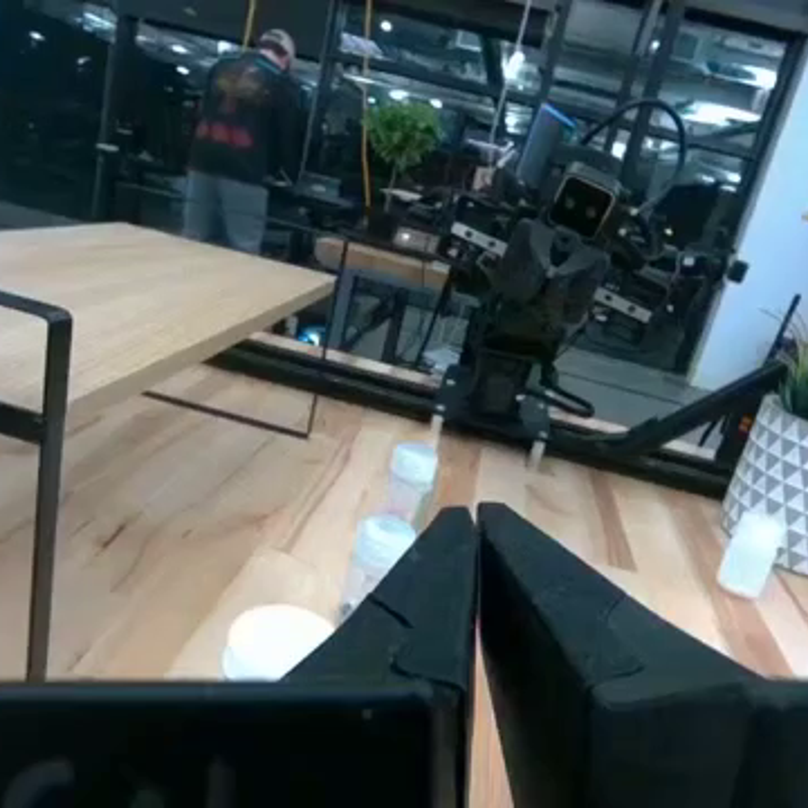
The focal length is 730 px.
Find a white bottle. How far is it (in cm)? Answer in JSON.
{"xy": [759, 537], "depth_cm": 55.3}
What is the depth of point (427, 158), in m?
2.434
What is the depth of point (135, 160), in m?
3.916
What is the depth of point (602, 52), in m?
3.807
